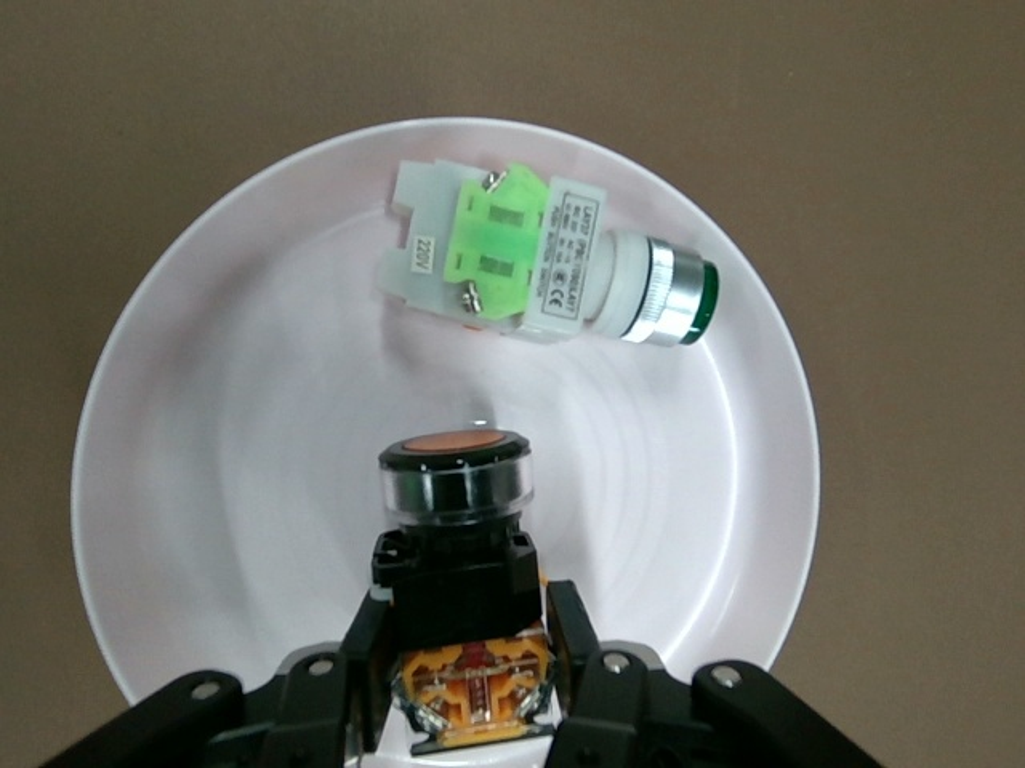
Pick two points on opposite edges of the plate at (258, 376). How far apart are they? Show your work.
Real size ~ 17.9 cm
Edge pixels: (82, 419), (807, 387)
Apparent size = sqrt((807 - 82)**2 + (419 - 387)**2) = 726 px
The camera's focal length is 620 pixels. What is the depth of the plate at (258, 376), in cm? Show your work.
Distance from the camera = focal length * real size / apparent size = 620 * 17.9 / 726 = 15.3 cm
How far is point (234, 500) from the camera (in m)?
0.157
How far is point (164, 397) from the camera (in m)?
0.150
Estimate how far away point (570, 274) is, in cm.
14.4
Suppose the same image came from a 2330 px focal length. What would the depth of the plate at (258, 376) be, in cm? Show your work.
Distance from the camera = focal length * real size / apparent size = 2330 * 17.9 / 726 = 57.4 cm
